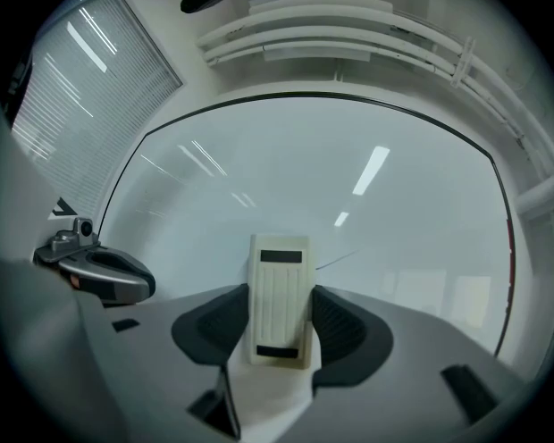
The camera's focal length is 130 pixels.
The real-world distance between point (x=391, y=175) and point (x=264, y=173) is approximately 16.0cm.
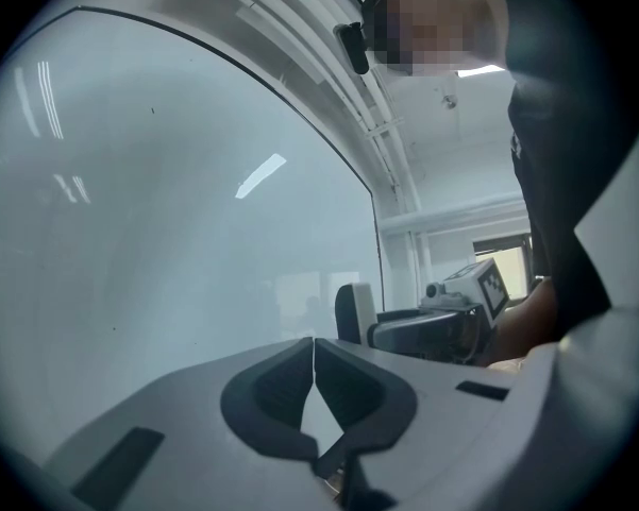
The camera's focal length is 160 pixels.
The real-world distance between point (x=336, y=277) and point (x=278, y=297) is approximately 17.6cm.
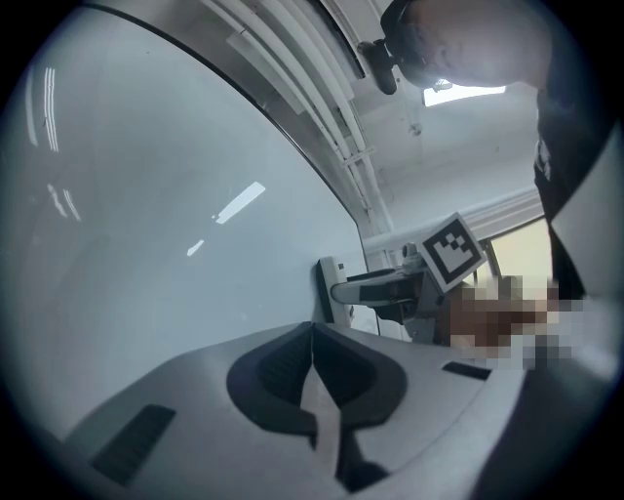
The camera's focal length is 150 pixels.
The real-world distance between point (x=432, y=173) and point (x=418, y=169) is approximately 25.3cm.
